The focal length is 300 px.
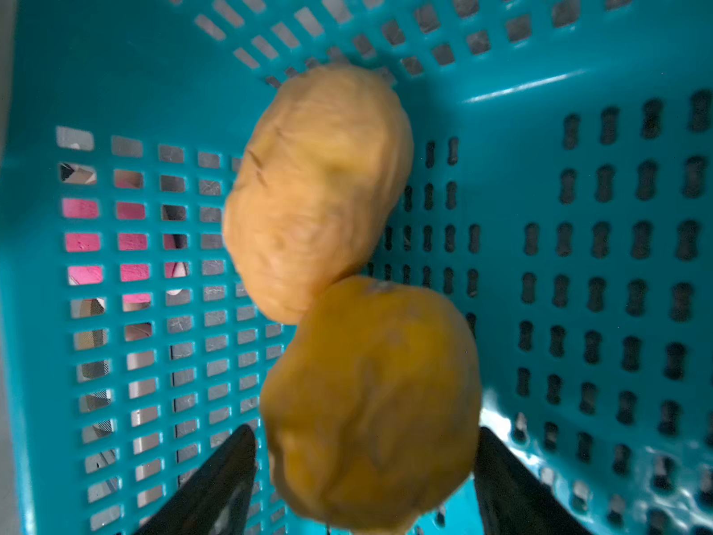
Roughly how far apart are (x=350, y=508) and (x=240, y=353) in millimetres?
98

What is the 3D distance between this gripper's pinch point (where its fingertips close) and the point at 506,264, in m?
0.070

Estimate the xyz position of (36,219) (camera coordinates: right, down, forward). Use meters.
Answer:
(-0.106, -0.015, 0.103)

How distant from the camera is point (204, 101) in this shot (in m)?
0.124

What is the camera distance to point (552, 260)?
0.091 metres

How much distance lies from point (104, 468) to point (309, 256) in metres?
0.113

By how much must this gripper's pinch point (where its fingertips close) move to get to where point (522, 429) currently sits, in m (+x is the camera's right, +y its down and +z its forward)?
(0.053, 0.001, 0.006)

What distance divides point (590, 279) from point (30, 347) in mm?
179

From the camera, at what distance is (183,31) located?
0.321 ft

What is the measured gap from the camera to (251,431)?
0.278ft

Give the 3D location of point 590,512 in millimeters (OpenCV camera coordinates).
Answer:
(73, 71, 91)

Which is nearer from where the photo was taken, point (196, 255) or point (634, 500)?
point (634, 500)

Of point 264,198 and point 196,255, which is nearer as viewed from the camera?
point 264,198

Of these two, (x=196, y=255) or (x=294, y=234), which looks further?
(x=196, y=255)

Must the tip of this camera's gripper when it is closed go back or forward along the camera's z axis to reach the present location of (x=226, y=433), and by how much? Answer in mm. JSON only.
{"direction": "forward", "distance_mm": 53}

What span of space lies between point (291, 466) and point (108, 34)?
0.433 ft

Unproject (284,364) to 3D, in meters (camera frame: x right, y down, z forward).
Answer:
(-0.020, 0.026, 0.085)

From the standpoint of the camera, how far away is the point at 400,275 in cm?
12.4

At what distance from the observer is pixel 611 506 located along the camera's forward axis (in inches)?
3.45

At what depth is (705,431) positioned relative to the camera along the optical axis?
0.074 metres

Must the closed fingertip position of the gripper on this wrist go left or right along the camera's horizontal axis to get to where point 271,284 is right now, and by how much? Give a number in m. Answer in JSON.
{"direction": "left", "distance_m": 0.031}

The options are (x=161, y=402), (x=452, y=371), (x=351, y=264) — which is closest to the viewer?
(x=452, y=371)

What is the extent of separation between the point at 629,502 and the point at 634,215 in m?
0.078

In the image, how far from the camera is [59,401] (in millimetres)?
107

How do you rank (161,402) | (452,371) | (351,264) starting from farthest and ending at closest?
(161,402), (351,264), (452,371)

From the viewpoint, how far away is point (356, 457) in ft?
0.230

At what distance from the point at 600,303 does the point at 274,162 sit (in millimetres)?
103
